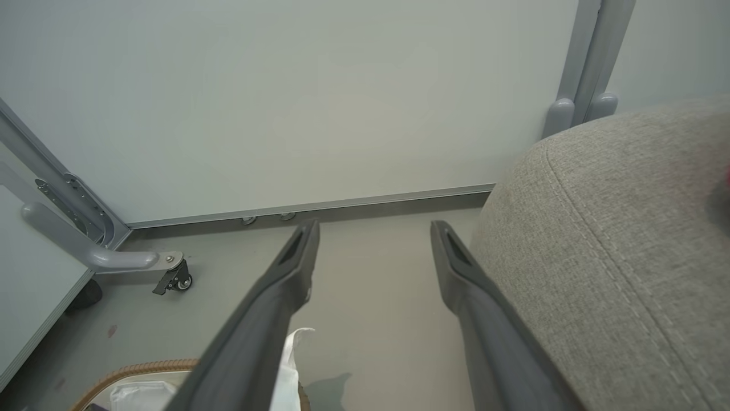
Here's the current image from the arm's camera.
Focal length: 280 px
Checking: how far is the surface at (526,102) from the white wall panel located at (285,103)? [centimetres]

approx 38.4 centimeters

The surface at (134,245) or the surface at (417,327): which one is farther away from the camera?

The surface at (134,245) lies farther out.

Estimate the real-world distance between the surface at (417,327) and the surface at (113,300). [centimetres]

Approximately 66.1 centimeters.

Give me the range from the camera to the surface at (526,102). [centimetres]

About 43.4 centimeters.

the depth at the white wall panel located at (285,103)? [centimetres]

Estimated at 45.2 centimeters.

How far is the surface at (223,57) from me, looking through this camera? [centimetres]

Roughly 40.9 centimeters from the viewpoint.

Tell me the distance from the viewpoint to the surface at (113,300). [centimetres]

The surface at (113,300) sits about 59.9 centimeters away.

